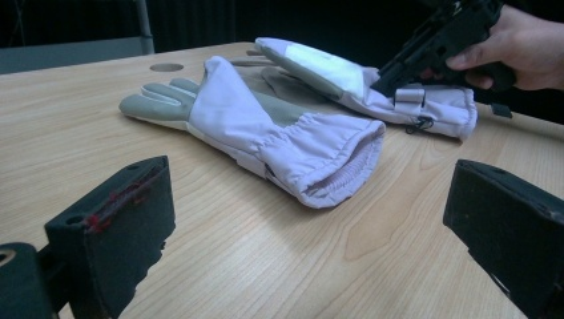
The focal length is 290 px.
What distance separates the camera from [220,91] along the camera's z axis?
0.813 ft

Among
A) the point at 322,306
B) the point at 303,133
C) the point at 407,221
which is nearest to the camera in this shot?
the point at 322,306

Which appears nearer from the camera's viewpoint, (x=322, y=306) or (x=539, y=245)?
(x=539, y=245)

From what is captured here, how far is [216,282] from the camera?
144mm

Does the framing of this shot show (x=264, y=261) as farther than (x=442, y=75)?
No

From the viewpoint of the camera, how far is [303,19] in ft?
2.16

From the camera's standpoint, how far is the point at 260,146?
0.20 m

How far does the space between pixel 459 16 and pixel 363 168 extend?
18.4 cm

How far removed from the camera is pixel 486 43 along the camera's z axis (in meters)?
0.28

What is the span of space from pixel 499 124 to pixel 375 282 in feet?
1.00

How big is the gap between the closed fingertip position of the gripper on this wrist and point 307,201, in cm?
6.6

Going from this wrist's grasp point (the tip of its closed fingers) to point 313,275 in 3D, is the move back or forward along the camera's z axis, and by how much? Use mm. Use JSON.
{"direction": "forward", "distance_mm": 38}

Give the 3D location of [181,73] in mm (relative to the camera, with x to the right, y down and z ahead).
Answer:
(-148, -127, 423)

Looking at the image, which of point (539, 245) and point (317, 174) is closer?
point (539, 245)

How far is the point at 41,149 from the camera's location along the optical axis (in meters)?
0.23

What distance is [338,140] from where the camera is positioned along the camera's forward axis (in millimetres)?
204

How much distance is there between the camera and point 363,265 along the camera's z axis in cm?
15.9

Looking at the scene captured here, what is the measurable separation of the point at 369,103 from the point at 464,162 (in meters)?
0.24

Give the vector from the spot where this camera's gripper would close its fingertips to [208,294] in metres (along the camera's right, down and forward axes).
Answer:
(-0.045, 0.057, 0.025)

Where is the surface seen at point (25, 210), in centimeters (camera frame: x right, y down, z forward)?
(-15.6, 3.1, 17.5)

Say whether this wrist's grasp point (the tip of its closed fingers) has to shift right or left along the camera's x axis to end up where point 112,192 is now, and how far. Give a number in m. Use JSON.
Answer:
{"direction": "left", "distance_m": 0.048}

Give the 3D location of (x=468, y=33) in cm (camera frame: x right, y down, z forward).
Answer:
(17.7, -12.0, 27.2)

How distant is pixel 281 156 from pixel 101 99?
0.823ft

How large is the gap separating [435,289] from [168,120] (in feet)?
0.77

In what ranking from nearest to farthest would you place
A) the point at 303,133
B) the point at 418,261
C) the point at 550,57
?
the point at 418,261, the point at 303,133, the point at 550,57

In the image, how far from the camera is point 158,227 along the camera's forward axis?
7.9 cm

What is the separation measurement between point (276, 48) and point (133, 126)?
174 millimetres
